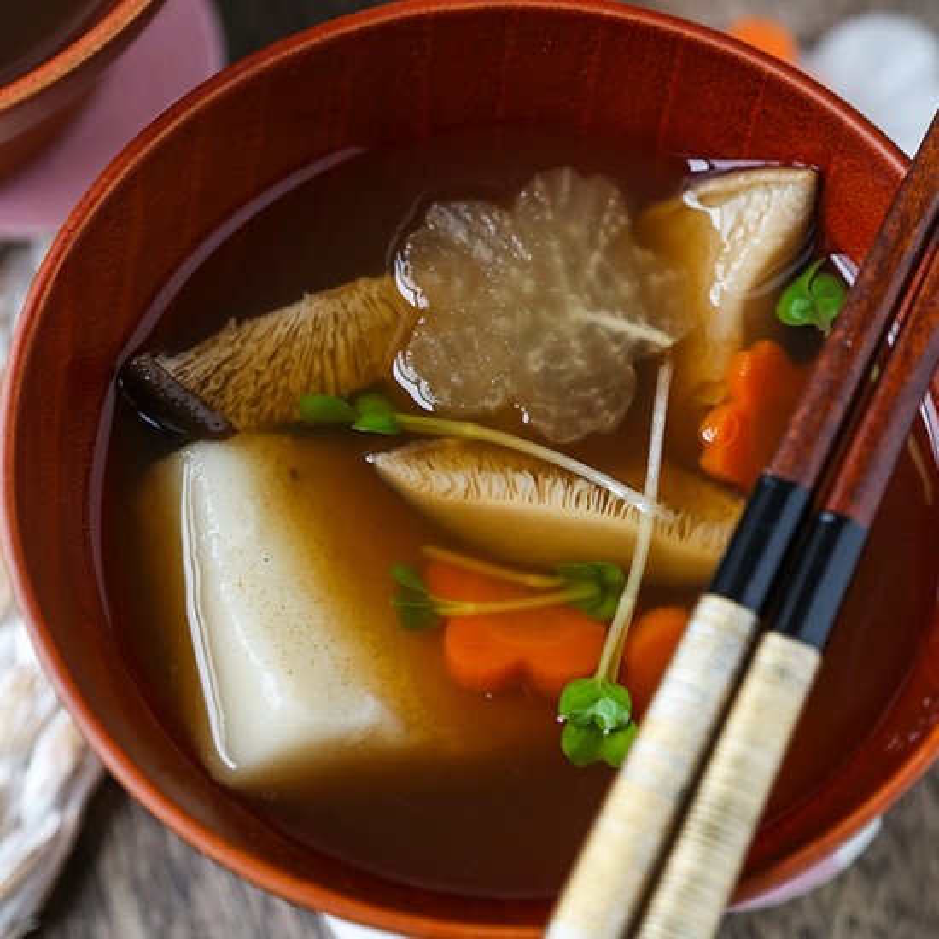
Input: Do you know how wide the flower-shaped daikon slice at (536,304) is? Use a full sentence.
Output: The width across the flower-shaped daikon slice at (536,304) works out to 1.4 inches.
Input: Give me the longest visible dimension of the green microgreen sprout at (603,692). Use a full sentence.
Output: Taking its longest dimension, the green microgreen sprout at (603,692) measures about 2.0 inches.
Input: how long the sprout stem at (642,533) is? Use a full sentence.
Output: Lengthwise, the sprout stem at (642,533) comes in at around 1.6 inches.
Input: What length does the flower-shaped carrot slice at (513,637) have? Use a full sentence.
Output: The overall length of the flower-shaped carrot slice at (513,637) works out to 0.9 inches.
